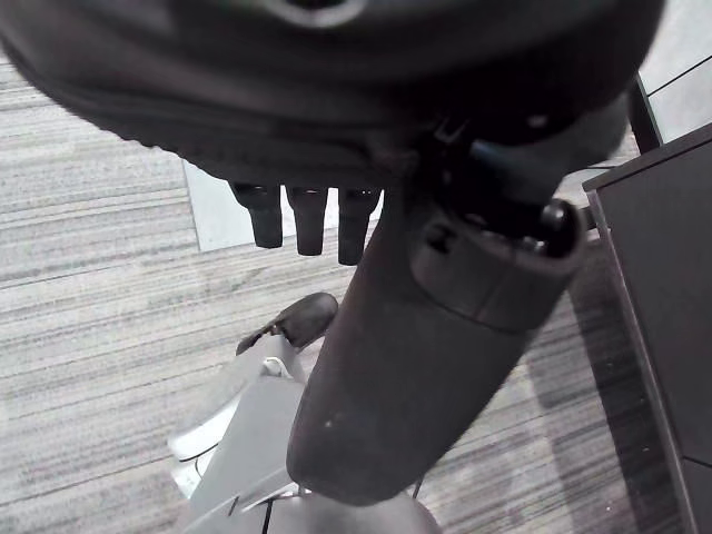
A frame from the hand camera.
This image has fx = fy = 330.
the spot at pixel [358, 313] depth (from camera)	3 in
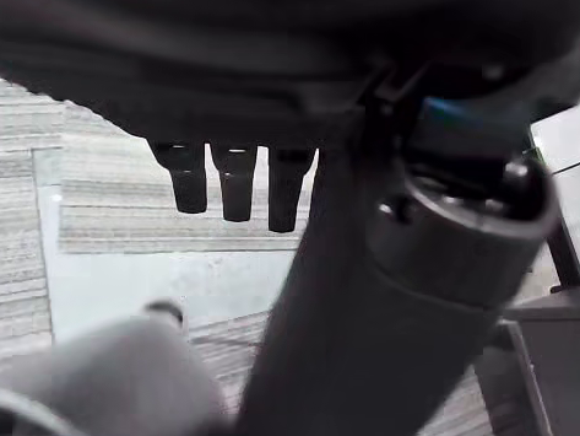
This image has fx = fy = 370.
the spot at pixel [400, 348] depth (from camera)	3 in
